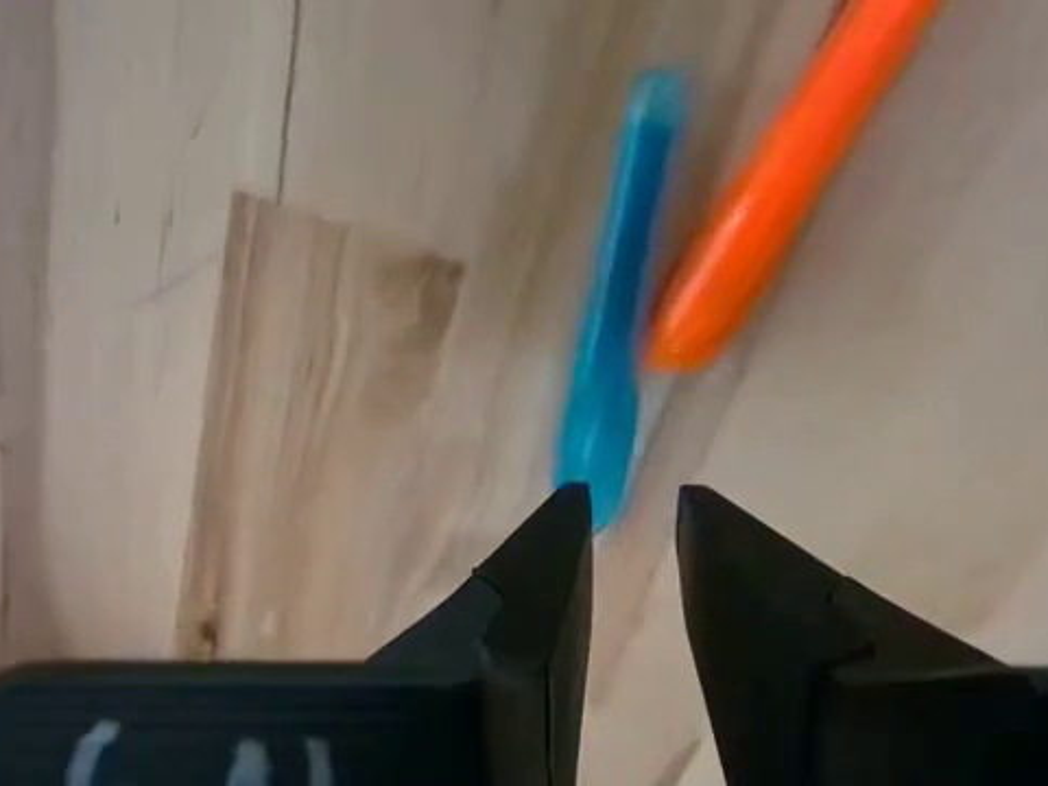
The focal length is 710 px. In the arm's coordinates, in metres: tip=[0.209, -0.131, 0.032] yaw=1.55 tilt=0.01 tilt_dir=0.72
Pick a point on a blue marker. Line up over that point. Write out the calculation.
Blue marker: at (614, 328)
Going straight down, the gripper lands at: (631, 440)
Gap right in the image ≈ -0.003 m
Gap up in the image ≈ 0.023 m
Image right, in the arm's axes = (cos(yaw), sin(yaw)) = (cos(1.55), sin(1.55)) = (0.021, 1.000)
Image up, in the arm's axes = (-sin(yaw), cos(yaw)) = (-1.000, 0.021)
Move = gap right * image right + gap up * image up = -0.003 * (0.021, 1.000) + 0.023 * (-1.000, 0.021) = (-0.023, -0.003) m
New position = tip + move = (0.209, -0.131) + (-0.023, -0.003) = (0.186, -0.134) m
Length of the move = sqrt((-0.023)^2 + (-0.003)^2) = 0.023 m
Lined up to begin with (within 0.02 m)? 0.023 >= 0.02, so no
